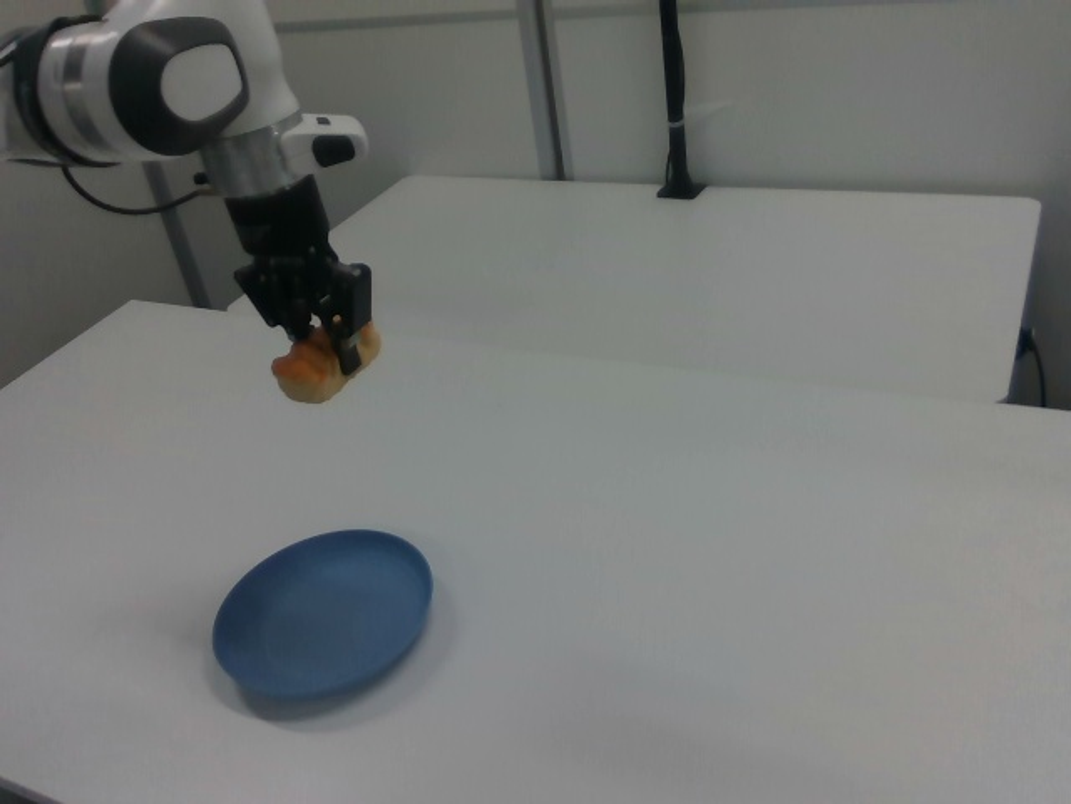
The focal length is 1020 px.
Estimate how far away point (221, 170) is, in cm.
78.6
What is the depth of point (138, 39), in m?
0.671
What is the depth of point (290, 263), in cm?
85.7
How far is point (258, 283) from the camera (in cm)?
90.2
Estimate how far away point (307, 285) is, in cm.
85.4
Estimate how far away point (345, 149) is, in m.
0.807
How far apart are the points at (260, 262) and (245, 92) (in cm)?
17.3
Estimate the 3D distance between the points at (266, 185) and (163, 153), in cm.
10.1
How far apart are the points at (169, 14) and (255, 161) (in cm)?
12.2
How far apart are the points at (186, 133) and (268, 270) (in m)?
0.190
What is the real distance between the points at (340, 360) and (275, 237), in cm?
13.0
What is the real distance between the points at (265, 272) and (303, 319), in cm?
5.8
